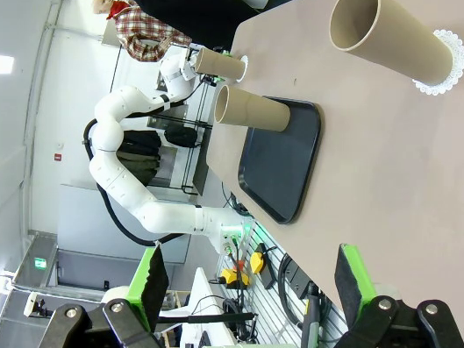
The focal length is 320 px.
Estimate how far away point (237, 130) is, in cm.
102.8
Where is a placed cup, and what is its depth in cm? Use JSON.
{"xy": [242, 108], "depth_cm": 66.0}
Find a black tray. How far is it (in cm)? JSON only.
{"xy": [277, 159], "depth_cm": 74.5}
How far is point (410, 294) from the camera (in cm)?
35.2
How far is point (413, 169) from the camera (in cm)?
38.8
